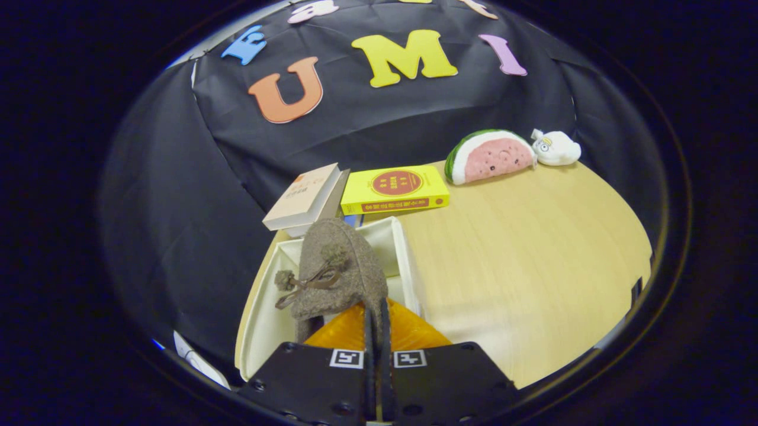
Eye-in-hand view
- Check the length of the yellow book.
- 26 cm
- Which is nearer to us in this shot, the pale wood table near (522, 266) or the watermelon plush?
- the pale wood table
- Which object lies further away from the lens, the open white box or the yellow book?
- the yellow book
